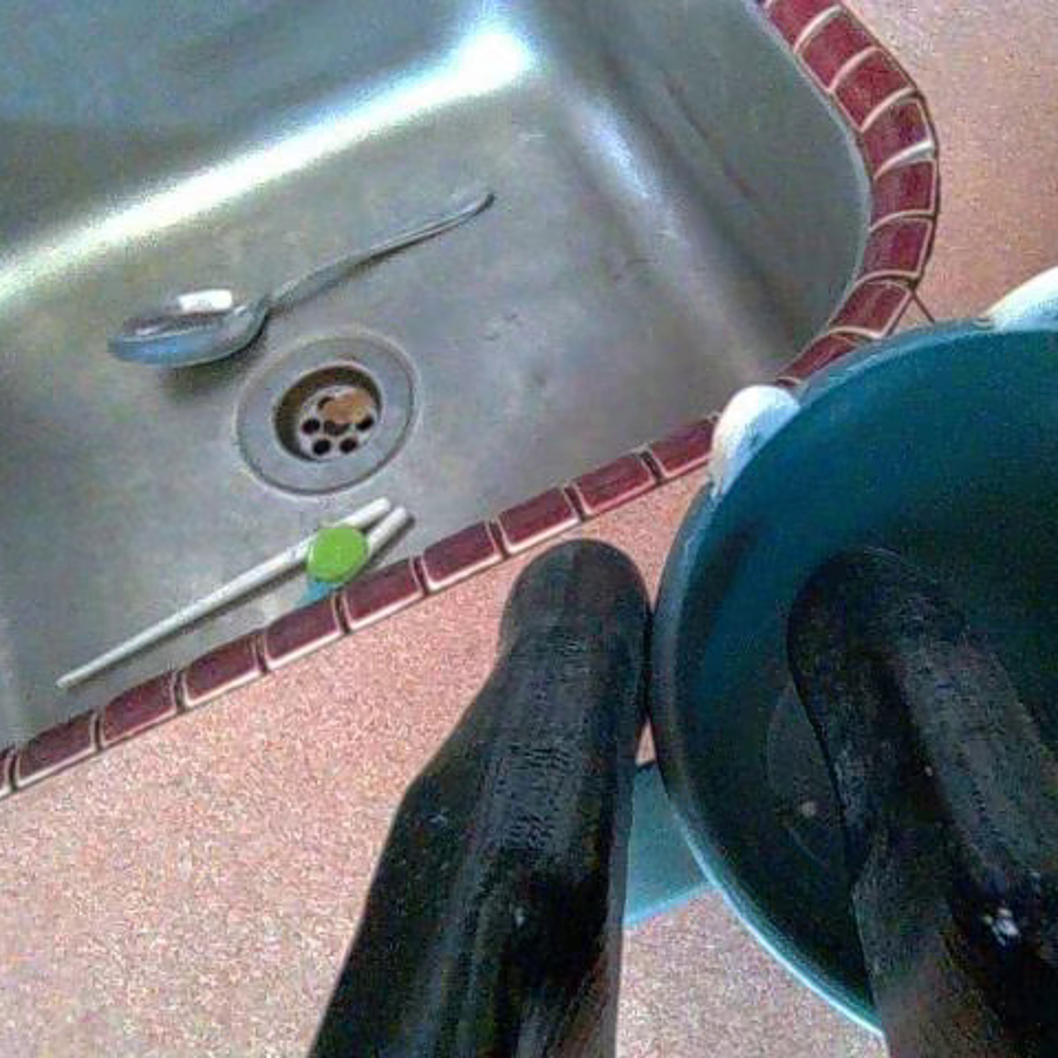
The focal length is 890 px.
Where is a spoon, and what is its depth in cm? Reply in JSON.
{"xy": [199, 325], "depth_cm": 41.8}
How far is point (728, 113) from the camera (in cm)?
32.1
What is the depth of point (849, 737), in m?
0.079
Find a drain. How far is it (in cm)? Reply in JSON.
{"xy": [322, 419], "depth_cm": 41.2}
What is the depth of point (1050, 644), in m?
0.143
